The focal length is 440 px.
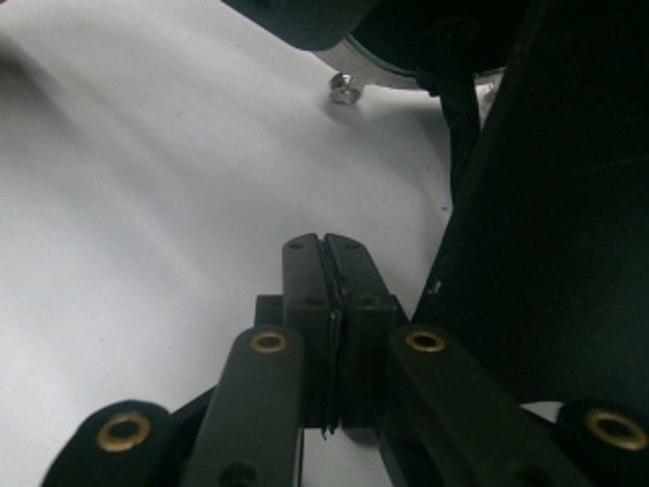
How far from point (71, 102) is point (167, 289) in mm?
86

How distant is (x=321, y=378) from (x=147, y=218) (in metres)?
0.08

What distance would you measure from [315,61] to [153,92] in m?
0.06

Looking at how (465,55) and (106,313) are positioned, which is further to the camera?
(465,55)

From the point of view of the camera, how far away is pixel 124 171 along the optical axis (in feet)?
0.44

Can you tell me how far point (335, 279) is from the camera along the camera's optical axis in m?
0.09

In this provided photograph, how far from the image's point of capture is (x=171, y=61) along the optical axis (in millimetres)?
165

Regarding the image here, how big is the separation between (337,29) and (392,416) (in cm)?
8.0

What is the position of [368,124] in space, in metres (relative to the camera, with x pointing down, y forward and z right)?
(-0.041, 0.156, 0.015)

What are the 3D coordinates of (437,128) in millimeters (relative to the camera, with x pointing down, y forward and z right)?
(-40, 158, 39)

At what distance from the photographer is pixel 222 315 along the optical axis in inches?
4.44

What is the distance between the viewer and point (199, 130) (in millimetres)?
147

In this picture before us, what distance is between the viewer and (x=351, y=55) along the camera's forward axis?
0.13 metres

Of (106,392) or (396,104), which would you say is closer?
(106,392)

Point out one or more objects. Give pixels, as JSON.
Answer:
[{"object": "black back stand", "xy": [585, 203]}]

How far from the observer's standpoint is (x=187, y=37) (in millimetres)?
175

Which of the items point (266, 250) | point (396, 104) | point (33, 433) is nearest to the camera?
point (33, 433)

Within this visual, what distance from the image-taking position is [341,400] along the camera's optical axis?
76 mm
